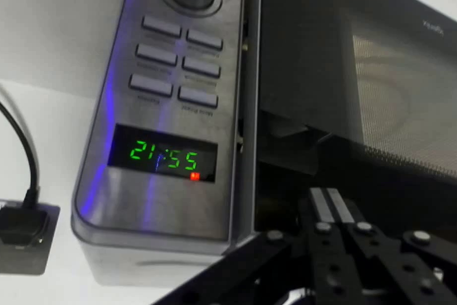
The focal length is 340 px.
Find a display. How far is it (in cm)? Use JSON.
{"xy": [163, 155], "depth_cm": 18.1}
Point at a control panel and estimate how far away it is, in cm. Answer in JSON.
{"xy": [173, 205], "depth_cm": 17.3}
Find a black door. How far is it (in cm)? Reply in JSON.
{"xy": [301, 81], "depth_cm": 21.0}
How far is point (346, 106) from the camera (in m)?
0.22
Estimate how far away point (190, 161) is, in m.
0.18
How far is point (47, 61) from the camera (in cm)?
42.5
